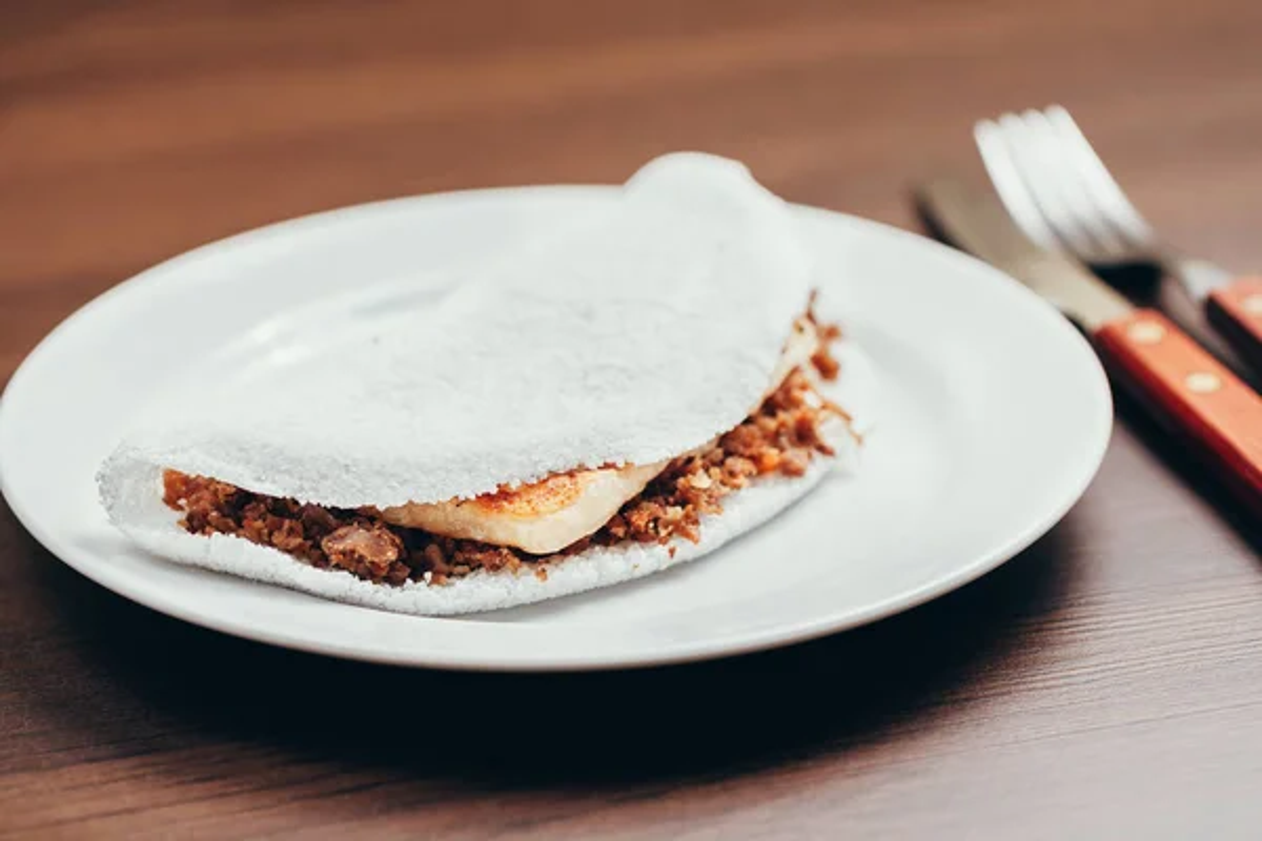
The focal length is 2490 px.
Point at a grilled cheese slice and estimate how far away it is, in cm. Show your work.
Pixel: (562, 490)
Endpoints: (394, 524), (815, 352)
Apparent size = √((815 − 394)² + (524 − 352)²) = 455 px
True size ≈ 8.8 cm
Distance from the camera = focal length × true size ÷ apparent size = 2490 × 8.8 ÷ 455 = 48.2 cm
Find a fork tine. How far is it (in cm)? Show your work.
Pixel: (1075, 196)
Endpoints: (1031, 110), (1107, 261)
Apparent size = √((1107 − 1031)² + (261 − 110)²) = 169 px
True size ≈ 4.5 cm
Distance from the camera = focal length × true size ÷ apparent size = 2490 × 4.5 ÷ 169 = 66.3 cm
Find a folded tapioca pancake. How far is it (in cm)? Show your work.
Pixel: (522, 415)
Endpoints: (131, 535), (831, 326)
Apparent size = √((831 − 131)² + (535 − 326)²) = 731 px
True size ≈ 14.7 cm
Distance from the camera = focal length × true size ÷ apparent size = 2490 × 14.7 ÷ 731 = 50.1 cm
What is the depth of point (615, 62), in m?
0.853
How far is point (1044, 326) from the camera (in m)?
0.553
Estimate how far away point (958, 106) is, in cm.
79.9
